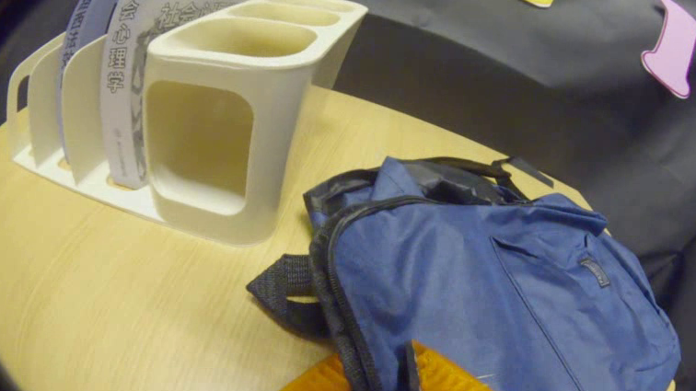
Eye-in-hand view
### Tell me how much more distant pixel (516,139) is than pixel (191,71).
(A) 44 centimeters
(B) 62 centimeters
A

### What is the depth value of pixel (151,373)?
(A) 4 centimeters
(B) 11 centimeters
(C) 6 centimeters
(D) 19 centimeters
B

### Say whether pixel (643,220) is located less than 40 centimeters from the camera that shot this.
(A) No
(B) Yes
A

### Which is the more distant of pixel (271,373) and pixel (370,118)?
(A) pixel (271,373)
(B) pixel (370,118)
B

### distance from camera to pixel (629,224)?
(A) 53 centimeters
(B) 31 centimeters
A

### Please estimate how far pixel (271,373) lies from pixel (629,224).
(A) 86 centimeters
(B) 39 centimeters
A

